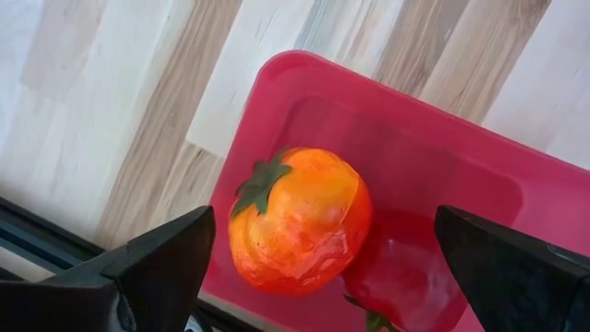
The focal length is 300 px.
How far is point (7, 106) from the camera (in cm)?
22.3
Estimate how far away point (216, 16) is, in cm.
20.1
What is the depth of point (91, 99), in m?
0.22
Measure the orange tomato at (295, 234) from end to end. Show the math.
Actual size ≈ 7.0 cm
Opposite edges: (277, 292), (322, 150)
Size in the image = √((322 - 277)² + (292 - 150)²) = 149 px
